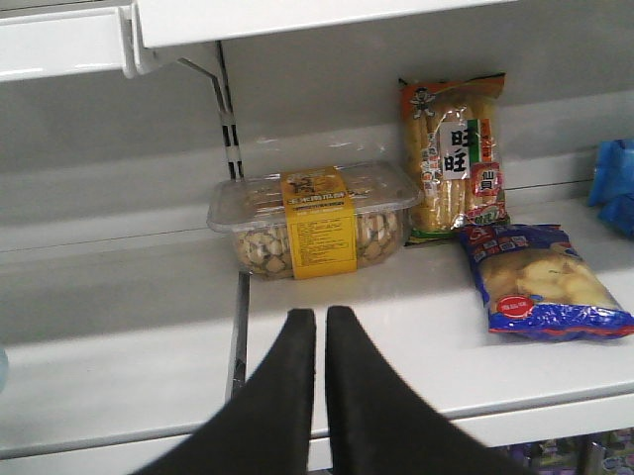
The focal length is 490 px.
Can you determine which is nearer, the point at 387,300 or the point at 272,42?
the point at 387,300

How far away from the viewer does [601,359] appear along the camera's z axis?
1.300 feet

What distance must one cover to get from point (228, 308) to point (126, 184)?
24.2 cm

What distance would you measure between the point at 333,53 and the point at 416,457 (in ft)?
1.923

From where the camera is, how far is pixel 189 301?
21.69 inches

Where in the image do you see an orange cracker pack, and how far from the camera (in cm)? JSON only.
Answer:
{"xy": [455, 157], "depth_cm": 59.4}

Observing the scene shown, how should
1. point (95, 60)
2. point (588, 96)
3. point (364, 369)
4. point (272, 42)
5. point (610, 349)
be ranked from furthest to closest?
1. point (588, 96)
2. point (272, 42)
3. point (610, 349)
4. point (95, 60)
5. point (364, 369)

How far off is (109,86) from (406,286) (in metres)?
0.426

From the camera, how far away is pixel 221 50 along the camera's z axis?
0.589 m

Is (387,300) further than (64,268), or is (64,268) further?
(64,268)

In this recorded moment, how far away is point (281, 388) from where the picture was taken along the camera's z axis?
0.081 metres

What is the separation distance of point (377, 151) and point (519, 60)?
0.206 metres

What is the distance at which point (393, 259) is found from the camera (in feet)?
1.901

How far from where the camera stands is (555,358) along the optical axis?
40.3 cm

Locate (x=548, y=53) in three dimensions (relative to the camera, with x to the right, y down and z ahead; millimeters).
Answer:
(288, -210, 617)

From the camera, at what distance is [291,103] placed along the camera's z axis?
0.621m

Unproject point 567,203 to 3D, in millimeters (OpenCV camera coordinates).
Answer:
(345, -25, 683)

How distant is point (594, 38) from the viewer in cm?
61.3

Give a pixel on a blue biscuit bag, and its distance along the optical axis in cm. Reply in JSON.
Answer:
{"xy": [541, 282], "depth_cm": 44.6}
